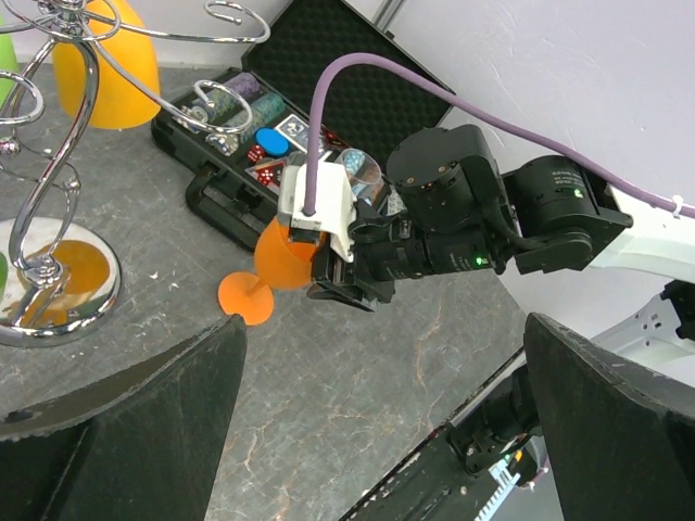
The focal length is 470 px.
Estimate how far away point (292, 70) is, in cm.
80.2
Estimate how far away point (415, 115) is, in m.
0.840
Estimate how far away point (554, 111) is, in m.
0.842
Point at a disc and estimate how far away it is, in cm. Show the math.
Position in the image: (243, 295)
Opposite edges: (220, 283), (271, 311)
Span in the image = sqrt((271 - 220)**2 + (311 - 283)**2) = 58 px
Physical span ~ 7.3 cm
Depth = focal length * physical span / span in the image = 470 * 7.3 / 58 = 59.2 cm
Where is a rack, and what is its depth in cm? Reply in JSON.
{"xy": [16, 312], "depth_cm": 43.7}
